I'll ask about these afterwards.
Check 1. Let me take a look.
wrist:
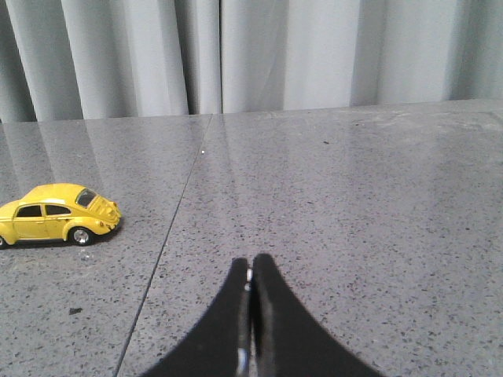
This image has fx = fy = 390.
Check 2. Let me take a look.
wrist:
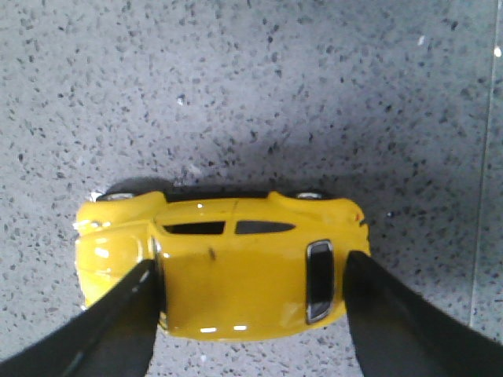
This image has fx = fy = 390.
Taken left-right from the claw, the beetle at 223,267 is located 1.0 cm to the left.
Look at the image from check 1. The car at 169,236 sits 31.6 cm from the camera.
